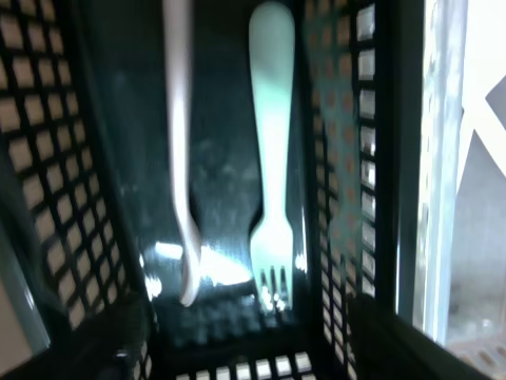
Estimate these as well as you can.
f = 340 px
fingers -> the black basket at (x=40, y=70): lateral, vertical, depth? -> 2.8 inches to the left, 2.3 inches up and 2.2 inches forward
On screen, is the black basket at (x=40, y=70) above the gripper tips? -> yes
